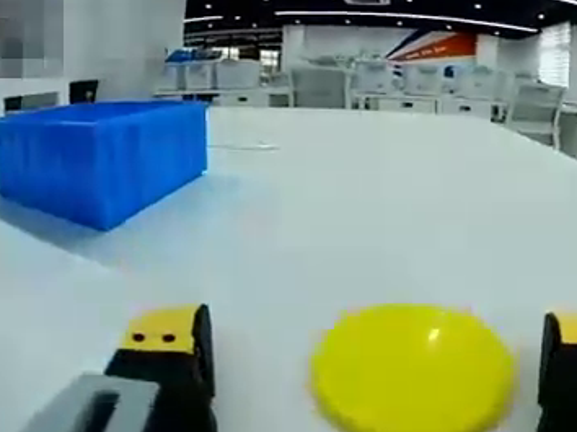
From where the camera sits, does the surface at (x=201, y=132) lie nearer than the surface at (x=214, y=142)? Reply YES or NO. YES
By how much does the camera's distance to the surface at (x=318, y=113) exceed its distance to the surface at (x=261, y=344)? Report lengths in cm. 79.4 centimeters
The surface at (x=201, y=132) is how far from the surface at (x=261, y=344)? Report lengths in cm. 25.0 centimeters
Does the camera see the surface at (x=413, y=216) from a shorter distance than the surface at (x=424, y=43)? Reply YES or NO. YES
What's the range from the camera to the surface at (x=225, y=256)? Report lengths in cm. 20.1 centimeters
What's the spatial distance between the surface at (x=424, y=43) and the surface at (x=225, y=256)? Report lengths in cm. 589.8 centimeters
